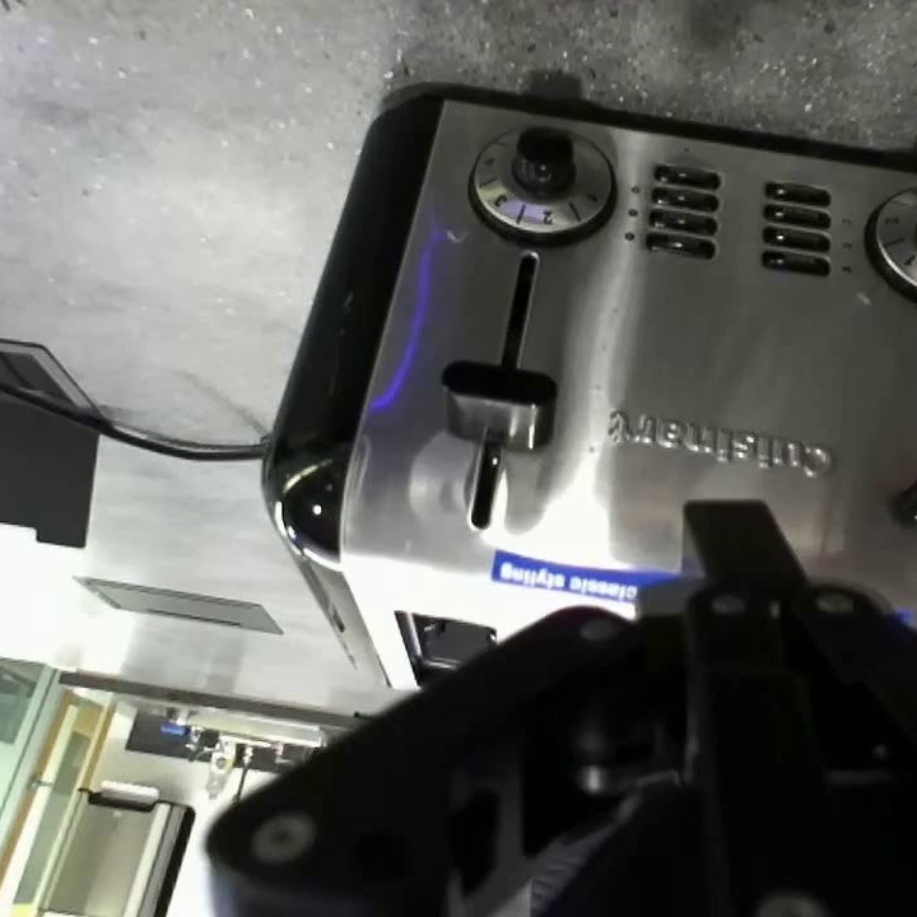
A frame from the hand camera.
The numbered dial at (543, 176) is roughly 49 millimeters across.
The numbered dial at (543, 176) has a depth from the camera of 311 millimeters.
